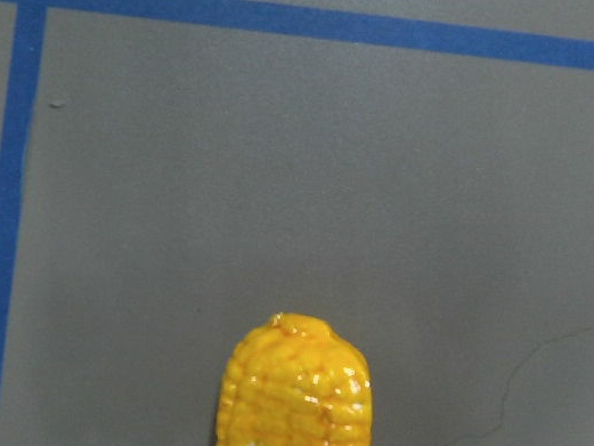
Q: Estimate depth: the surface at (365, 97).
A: 18.3 cm
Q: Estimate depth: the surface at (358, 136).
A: 18.3 cm
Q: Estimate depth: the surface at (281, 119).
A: 18.1 cm
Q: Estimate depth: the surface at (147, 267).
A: 17.6 cm
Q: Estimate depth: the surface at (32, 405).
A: 17.2 cm
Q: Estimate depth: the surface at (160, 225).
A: 17.7 cm
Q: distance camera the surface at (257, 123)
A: 18.0 cm
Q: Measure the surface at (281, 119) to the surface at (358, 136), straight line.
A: 2.7 cm
